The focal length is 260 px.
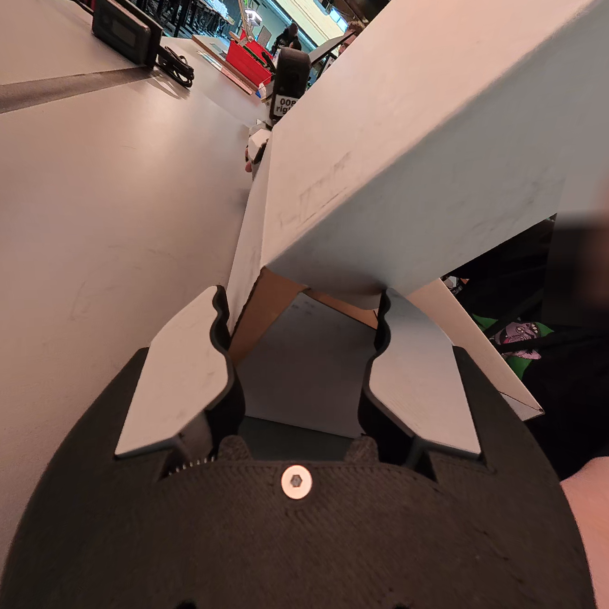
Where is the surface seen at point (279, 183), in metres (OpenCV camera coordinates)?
(-0.013, -0.065, 0.137)

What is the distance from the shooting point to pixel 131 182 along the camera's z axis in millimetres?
247

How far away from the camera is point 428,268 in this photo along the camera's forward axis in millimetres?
109

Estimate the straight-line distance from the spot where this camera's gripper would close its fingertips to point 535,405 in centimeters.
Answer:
17.9

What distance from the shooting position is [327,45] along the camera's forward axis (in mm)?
1270

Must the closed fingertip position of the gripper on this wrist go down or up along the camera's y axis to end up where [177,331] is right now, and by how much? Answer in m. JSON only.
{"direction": "down", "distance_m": 0.019}

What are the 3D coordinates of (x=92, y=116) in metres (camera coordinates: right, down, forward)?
(-0.231, -0.205, 0.278)

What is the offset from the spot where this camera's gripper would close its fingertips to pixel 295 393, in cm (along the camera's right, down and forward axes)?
(-0.5, 6.1, 0.4)

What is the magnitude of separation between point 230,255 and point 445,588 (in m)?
0.266

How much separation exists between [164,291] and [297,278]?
132mm

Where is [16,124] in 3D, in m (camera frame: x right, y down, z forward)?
(-0.232, -0.145, 0.206)

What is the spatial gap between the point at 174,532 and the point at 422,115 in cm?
11.2

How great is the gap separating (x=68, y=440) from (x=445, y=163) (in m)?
0.121

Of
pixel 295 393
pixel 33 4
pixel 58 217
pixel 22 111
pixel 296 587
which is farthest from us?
pixel 33 4

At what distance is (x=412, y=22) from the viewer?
0.389ft

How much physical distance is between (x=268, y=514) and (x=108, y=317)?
0.506 ft

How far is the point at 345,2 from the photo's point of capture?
4347mm

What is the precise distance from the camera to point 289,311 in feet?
0.351

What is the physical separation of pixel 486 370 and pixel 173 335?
19.8 centimetres

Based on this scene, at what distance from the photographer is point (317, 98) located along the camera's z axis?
0.612 ft

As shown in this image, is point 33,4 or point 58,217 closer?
point 58,217

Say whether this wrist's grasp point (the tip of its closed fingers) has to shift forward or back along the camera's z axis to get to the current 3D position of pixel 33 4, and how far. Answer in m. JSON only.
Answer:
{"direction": "forward", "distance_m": 0.237}

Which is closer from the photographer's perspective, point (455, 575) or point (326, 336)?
point (455, 575)

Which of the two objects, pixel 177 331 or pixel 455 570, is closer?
pixel 455 570

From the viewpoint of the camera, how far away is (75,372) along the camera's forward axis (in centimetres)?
12.4

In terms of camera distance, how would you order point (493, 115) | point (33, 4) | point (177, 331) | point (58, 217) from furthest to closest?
point (33, 4) → point (58, 217) → point (177, 331) → point (493, 115)

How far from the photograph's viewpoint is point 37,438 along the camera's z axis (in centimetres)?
10.3
